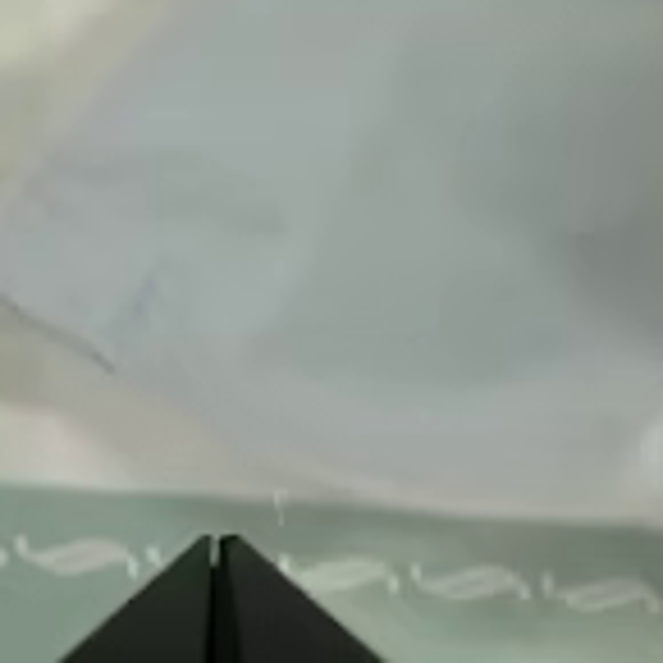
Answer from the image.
Which is at less depth: the spot at pixel (541,162) or the spot at pixel (194,642)? Answer in a sentence.
Of the spot at pixel (194,642) and the spot at pixel (541,162), the one nearer the lens is the spot at pixel (194,642).

Given 0.19 meters, is the spot at pixel (144,313) nearer the camera than that?
no

depth of the spot at pixel (564,605)
Round it. Answer in a sentence.
Relative to the camera, the spot at pixel (564,605) sits at a depth of 0.29 meters.

